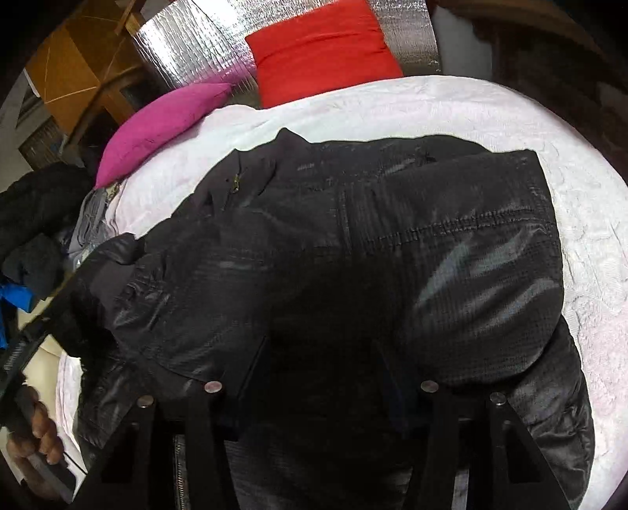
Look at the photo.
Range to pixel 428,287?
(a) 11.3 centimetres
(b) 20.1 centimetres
a
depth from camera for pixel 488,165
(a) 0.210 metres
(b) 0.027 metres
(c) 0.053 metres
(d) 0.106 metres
d
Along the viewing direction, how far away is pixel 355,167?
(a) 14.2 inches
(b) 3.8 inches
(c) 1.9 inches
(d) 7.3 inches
d
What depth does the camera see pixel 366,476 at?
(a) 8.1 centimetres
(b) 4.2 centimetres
a
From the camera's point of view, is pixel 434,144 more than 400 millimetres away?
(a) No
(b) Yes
a
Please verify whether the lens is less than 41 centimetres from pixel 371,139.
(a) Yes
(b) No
a
